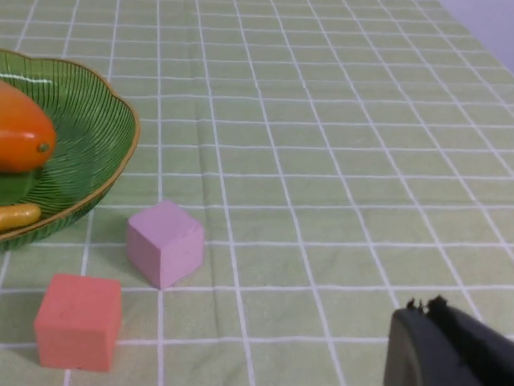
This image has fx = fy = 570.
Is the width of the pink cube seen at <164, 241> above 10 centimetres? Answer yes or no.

no

